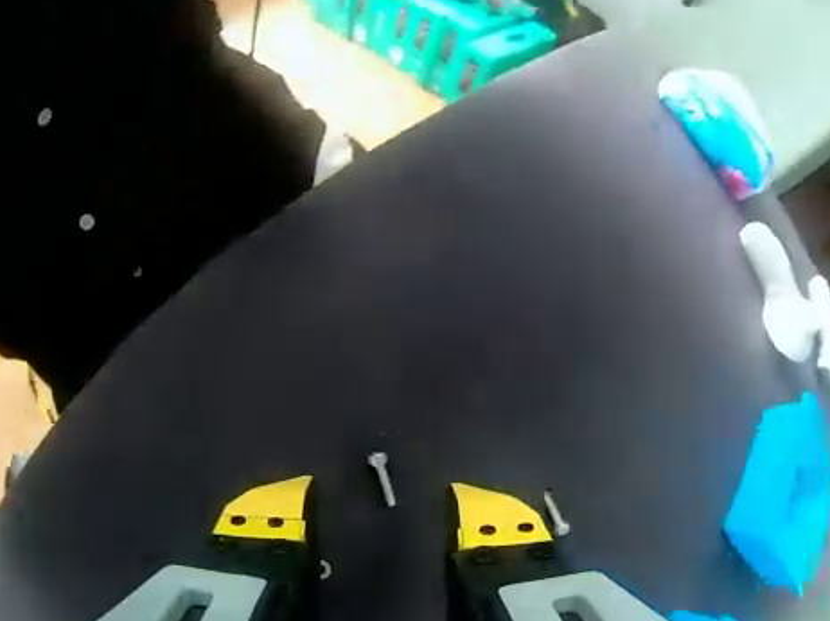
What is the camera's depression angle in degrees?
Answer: 71°
